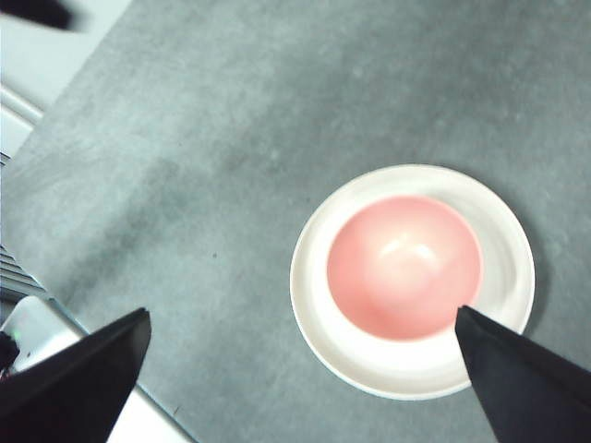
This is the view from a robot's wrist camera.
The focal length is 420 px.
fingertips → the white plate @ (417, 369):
25 cm
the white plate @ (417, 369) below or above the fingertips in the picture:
below
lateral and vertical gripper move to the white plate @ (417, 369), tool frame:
9 cm to the right, 16 cm down
